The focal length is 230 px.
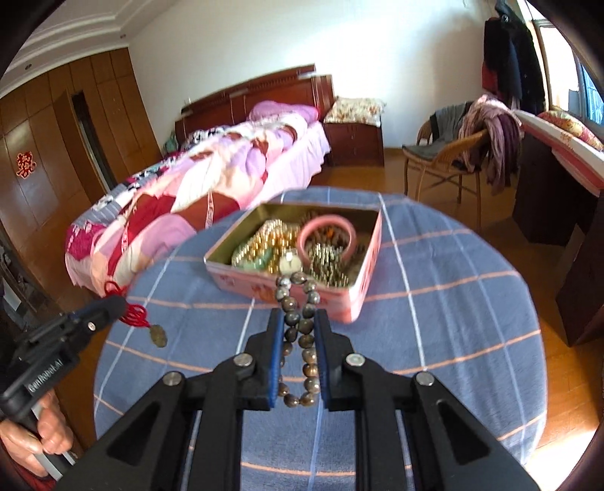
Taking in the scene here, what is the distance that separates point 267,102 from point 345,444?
8.094ft

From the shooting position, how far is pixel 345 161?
6.745 feet

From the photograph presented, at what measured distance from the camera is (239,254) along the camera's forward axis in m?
0.33

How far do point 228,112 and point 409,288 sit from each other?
269.9 cm

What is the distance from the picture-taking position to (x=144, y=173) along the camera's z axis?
1.70 m

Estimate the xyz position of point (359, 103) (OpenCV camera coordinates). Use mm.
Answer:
(597, -1415, 1725)

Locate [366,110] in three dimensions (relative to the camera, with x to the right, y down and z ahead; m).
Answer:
(0.634, -1.307, 1.684)

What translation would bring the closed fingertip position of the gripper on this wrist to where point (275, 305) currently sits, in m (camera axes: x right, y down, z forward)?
(-0.025, 0.021, 0.143)

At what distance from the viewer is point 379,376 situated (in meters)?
0.07

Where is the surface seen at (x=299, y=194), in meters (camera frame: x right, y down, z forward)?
(0.010, -0.126, 0.449)

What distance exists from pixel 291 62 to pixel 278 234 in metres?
2.48

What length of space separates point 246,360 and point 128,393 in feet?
0.84

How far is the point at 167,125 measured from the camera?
266.1 centimetres

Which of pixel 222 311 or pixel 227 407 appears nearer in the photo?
pixel 227 407

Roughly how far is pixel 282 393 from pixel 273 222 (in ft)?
0.93

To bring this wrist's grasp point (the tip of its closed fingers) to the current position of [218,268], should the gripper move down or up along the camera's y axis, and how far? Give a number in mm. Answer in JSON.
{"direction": "up", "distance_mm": 23}

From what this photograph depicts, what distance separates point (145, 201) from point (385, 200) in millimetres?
935

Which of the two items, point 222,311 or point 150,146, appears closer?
point 222,311

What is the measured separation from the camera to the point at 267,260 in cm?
31.7

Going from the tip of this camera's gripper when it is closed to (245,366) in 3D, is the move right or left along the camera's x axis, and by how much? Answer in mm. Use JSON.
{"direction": "left", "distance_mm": 18}

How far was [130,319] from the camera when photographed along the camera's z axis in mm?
153

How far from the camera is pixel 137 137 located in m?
2.53

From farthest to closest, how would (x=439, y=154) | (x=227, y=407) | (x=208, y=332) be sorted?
(x=439, y=154) → (x=208, y=332) → (x=227, y=407)

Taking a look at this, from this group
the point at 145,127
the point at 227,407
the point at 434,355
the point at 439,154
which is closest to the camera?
the point at 227,407

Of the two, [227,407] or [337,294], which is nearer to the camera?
[227,407]

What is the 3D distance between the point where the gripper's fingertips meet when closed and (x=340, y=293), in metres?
0.09

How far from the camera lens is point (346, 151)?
1982mm
